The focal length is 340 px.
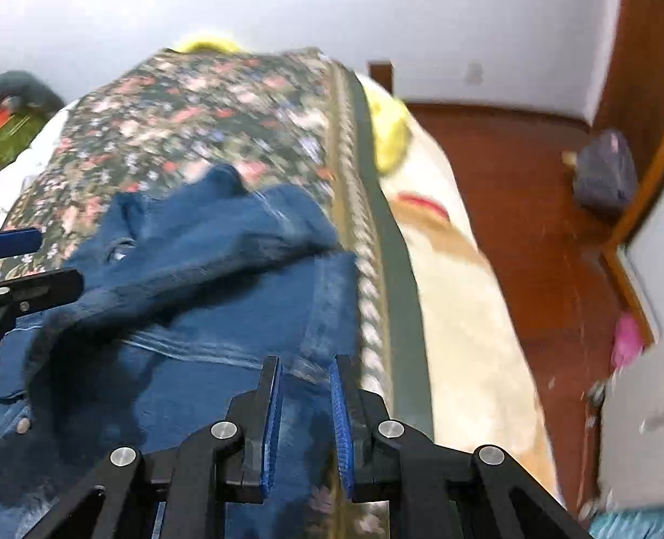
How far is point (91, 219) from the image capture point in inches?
15.28

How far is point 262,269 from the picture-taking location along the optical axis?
240mm

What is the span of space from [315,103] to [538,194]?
1.107m

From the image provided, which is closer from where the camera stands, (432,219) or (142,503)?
(142,503)

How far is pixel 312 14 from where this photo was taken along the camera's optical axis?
1135 millimetres

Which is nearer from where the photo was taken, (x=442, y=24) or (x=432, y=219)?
(x=432, y=219)

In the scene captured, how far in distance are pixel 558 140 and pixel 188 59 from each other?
1750 millimetres

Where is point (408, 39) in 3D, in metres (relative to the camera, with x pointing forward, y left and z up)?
(1.248, -0.376, 1.058)

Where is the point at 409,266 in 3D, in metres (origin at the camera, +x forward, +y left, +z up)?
(0.272, -0.064, 0.003)

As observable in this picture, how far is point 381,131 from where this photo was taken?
43.5 cm

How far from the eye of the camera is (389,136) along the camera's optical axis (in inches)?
17.32

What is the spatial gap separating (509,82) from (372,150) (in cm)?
157.5

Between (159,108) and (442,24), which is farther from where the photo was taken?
(442,24)

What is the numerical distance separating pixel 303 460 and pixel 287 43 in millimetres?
1565

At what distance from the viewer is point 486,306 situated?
0.275 metres

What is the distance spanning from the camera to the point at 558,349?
0.778 metres

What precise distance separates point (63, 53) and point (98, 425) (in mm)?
1859

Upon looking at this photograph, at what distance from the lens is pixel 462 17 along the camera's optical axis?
112.9 cm

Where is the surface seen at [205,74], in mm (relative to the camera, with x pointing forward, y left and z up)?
(625, 277, 446)

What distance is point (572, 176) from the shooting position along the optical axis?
1215 mm

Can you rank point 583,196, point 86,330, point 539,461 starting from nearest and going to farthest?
point 86,330 < point 539,461 < point 583,196

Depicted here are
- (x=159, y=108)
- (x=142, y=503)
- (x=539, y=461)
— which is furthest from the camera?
(x=159, y=108)

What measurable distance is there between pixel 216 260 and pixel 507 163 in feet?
4.746
